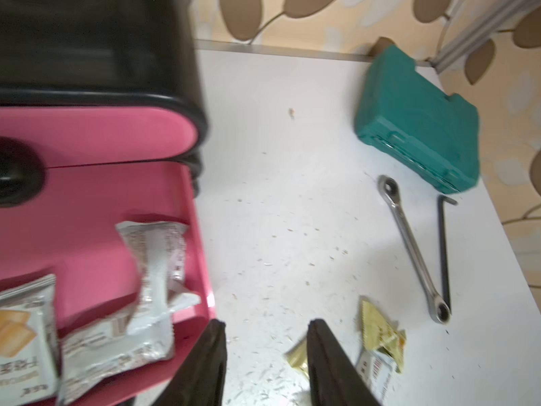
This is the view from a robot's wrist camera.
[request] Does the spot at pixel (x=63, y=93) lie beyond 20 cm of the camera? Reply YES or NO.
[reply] NO
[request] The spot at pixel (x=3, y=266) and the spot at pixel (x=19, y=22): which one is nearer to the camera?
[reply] the spot at pixel (x=19, y=22)
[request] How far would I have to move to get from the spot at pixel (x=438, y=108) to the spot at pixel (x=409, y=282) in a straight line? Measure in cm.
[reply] 29.6 cm
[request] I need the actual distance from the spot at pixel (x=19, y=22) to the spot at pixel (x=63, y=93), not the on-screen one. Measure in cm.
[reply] 3.4 cm
